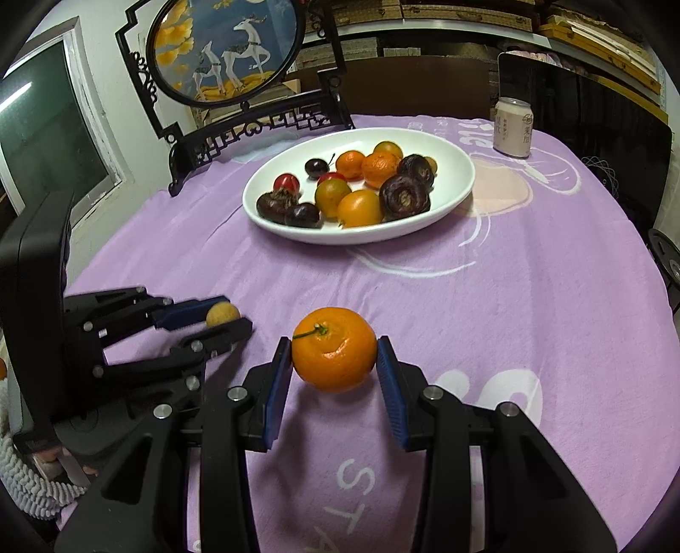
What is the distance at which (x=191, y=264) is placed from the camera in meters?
0.254

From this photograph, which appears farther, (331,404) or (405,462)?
(331,404)

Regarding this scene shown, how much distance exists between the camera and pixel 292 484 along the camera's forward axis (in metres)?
0.108

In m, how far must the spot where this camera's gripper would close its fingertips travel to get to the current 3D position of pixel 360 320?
0.025

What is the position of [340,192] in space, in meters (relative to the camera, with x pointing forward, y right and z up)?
(0.223, 0.004, 0.076)

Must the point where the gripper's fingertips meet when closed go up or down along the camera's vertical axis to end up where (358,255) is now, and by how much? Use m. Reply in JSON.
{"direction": "up", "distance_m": 0.055}

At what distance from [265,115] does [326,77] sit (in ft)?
0.456

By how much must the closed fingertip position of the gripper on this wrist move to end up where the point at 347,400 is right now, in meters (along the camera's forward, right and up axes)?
(0.009, 0.005, -0.034)

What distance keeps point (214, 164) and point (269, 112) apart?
15.9 cm

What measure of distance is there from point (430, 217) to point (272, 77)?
0.418 m

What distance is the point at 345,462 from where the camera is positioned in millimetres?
114

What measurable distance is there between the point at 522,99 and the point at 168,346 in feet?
3.824

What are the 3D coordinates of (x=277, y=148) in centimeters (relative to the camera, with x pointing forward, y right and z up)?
(46.7, -11.8, 25.8)

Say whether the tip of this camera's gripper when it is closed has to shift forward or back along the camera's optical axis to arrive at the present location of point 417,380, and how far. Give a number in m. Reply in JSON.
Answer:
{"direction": "back", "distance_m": 0.046}

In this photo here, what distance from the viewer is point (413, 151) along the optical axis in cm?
30.8

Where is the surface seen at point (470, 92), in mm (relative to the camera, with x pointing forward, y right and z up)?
(732, 527, 727)

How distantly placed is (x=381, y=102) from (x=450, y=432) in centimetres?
118.1

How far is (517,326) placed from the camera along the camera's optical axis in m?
0.141

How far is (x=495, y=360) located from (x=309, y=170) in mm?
278

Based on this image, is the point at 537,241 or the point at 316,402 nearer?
the point at 316,402

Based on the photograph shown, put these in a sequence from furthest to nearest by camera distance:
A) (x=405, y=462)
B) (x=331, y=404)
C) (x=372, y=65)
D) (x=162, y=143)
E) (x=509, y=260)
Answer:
1. (x=162, y=143)
2. (x=372, y=65)
3. (x=509, y=260)
4. (x=331, y=404)
5. (x=405, y=462)

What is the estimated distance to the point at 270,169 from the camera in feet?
1.036

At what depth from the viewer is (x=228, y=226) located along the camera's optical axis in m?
0.290

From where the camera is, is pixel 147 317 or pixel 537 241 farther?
pixel 537 241

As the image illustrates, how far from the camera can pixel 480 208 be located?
0.228m

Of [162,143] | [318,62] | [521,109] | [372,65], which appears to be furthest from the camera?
[162,143]

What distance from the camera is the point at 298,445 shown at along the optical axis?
0.408 ft
